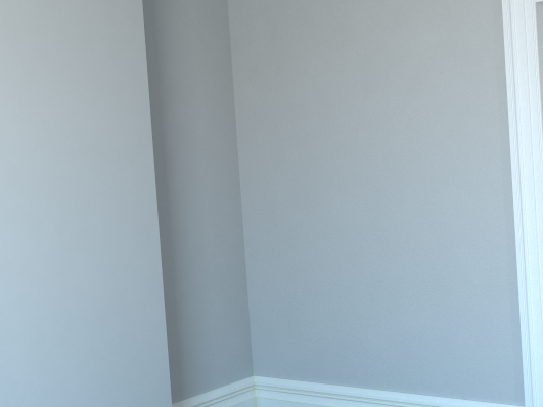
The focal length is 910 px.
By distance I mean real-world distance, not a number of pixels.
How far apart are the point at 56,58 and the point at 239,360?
200 centimetres

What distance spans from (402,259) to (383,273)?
0.12 meters

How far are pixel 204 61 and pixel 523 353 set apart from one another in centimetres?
211

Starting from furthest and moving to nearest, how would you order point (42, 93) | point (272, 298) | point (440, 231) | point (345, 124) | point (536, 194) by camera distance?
point (272, 298) > point (345, 124) > point (440, 231) > point (536, 194) > point (42, 93)

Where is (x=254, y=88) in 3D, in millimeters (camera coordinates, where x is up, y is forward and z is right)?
(601, 4742, -92)

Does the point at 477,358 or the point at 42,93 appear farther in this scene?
the point at 477,358

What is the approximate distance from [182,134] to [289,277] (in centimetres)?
92

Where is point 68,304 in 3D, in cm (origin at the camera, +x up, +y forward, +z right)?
(-40, 354, -80)

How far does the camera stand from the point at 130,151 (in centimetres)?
383

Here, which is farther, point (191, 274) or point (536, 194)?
point (191, 274)

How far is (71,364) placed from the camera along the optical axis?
11.6 feet

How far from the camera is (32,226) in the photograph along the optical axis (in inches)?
135

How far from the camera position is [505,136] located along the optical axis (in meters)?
3.93

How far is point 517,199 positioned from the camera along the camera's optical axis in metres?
3.87

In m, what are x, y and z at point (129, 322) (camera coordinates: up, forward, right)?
(-0.50, 3.80, -0.60)

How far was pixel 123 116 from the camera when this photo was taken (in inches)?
150

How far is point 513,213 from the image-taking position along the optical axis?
3926mm

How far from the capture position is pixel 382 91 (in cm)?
428

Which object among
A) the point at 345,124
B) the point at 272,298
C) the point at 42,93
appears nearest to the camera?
the point at 42,93

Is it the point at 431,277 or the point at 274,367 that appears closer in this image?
the point at 431,277

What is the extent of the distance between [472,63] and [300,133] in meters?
0.98

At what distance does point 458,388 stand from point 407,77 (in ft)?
4.72

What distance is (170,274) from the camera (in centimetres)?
440
